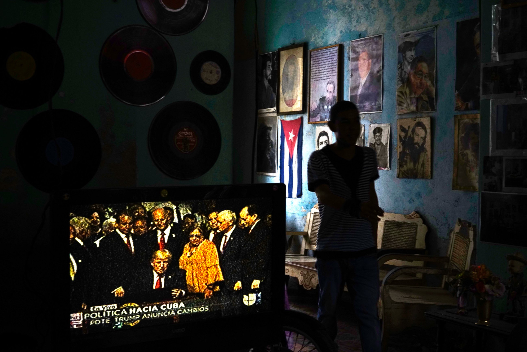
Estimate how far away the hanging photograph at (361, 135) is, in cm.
585.9
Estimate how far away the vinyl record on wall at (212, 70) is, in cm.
254.5
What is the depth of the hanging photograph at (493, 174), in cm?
362.3
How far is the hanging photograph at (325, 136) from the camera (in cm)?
635.9
